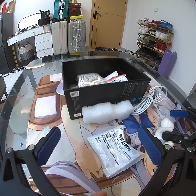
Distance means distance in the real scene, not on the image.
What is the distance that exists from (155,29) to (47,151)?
1.85 meters

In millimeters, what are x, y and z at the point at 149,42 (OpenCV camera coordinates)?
(926, -1013, 1277)

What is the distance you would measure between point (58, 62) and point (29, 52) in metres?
1.67

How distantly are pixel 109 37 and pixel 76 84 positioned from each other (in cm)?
247.6

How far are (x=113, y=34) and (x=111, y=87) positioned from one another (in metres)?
2.60

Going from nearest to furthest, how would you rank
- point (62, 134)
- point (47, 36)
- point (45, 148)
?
point (45, 148) < point (62, 134) < point (47, 36)

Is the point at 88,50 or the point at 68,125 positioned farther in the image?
the point at 88,50

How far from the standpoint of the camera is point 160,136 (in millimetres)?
135

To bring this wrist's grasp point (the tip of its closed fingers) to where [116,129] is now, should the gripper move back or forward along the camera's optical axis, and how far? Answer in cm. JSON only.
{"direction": "forward", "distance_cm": 2.2}

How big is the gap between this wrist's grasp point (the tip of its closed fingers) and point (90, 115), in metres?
0.03

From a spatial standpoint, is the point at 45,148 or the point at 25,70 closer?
the point at 45,148

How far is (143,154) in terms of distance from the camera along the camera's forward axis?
127 mm

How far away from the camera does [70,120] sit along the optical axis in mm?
175

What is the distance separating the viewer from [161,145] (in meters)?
0.06

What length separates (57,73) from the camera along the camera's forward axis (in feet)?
1.03

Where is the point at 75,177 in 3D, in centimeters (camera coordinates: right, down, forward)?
(-3.5, 11.8, 9.7)

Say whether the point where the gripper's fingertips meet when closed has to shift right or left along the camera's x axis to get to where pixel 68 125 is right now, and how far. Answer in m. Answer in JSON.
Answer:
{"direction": "left", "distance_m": 0.058}

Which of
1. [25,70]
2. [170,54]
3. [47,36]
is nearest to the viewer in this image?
[25,70]

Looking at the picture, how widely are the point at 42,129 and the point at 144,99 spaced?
231mm

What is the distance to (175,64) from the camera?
1.04 m

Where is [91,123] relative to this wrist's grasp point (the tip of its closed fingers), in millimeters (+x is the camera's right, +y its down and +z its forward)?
(-15, 11, 44)

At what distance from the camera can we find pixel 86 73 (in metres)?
0.24

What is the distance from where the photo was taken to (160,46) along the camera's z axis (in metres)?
1.05

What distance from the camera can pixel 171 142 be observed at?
0.11 m

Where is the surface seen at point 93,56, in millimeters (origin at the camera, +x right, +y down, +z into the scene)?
(-27, -240, 491)

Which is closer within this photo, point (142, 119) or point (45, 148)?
point (45, 148)

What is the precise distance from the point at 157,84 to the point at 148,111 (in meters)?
0.18
